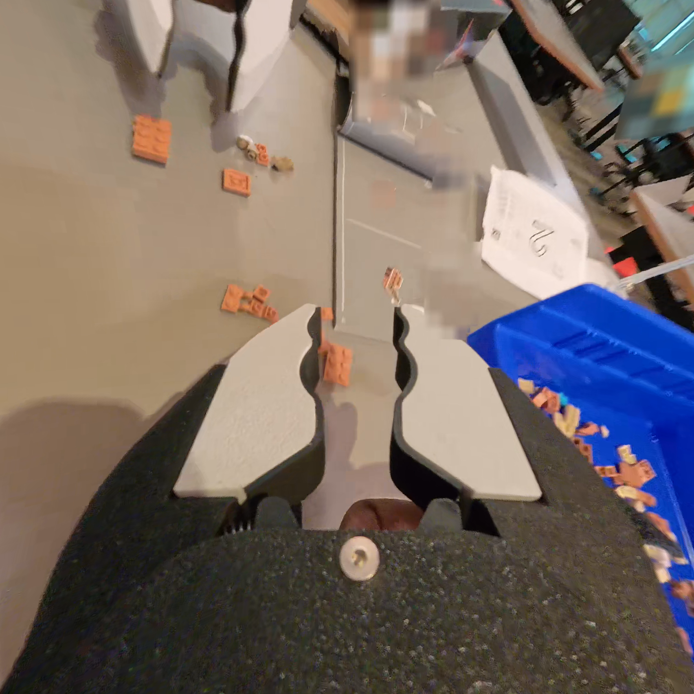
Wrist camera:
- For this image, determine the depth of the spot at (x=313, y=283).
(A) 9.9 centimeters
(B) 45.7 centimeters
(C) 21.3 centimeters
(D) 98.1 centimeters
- C
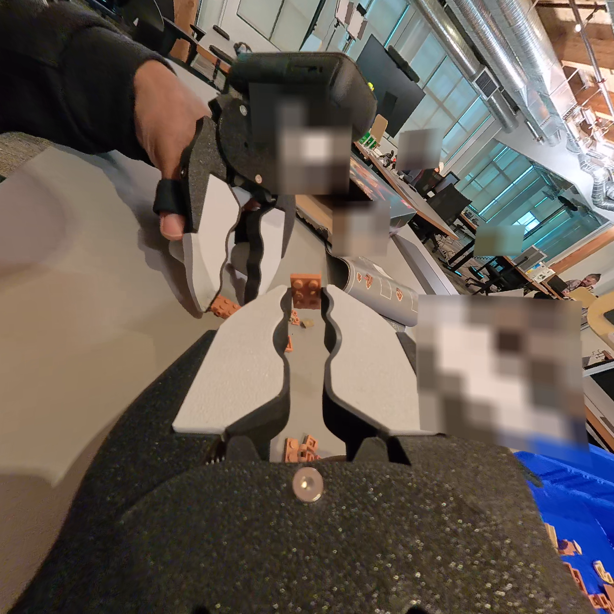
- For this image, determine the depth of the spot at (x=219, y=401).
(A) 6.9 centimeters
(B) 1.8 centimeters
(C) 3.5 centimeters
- A
